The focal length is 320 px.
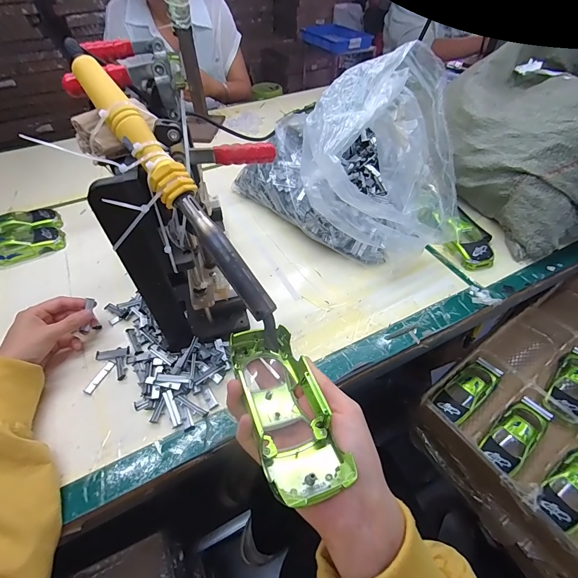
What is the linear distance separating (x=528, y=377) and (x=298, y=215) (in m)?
0.456

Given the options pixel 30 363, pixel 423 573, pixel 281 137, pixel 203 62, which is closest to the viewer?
pixel 423 573

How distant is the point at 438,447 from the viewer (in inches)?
19.36

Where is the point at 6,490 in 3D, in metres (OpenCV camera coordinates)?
(-0.246, 0.175, 0.277)

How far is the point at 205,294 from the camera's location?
359 millimetres

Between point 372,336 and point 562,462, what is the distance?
1.064ft

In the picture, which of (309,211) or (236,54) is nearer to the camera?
(309,211)

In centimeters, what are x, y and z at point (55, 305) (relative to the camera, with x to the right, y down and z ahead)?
(-28.8, 2.1, 39.2)

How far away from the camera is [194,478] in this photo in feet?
2.723

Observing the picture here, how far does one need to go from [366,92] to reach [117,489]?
0.519 metres

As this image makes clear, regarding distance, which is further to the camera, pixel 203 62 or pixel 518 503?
pixel 203 62

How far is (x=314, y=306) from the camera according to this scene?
17.89 inches

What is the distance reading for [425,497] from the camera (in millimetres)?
844

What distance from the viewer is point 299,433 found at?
0.789 feet

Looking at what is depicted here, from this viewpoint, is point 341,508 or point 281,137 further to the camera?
point 281,137

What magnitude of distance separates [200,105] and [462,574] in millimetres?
976

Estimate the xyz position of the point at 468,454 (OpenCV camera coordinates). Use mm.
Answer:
(250, 231, 445)

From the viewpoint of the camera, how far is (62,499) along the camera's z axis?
30.8 cm

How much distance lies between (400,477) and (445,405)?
52.6cm

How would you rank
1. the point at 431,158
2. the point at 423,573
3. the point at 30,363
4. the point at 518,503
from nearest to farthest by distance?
the point at 423,573 < the point at 30,363 < the point at 518,503 < the point at 431,158

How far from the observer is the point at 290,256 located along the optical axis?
1.717ft

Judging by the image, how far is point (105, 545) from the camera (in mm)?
721

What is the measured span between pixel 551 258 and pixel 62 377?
72.6 cm
